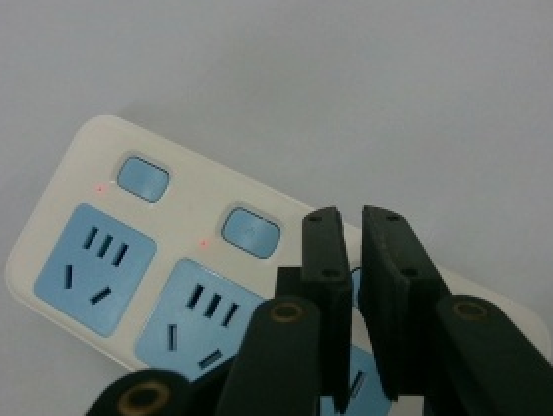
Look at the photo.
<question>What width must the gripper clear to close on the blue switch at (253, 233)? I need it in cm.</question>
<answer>~1.1 cm</answer>
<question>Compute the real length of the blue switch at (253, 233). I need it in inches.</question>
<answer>~0.7 in</answer>
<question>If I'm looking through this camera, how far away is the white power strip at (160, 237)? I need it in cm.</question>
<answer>~14.0 cm</answer>
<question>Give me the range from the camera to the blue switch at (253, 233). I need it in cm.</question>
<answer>~13.6 cm</answer>
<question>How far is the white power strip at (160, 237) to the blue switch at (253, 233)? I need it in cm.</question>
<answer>~3.1 cm</answer>
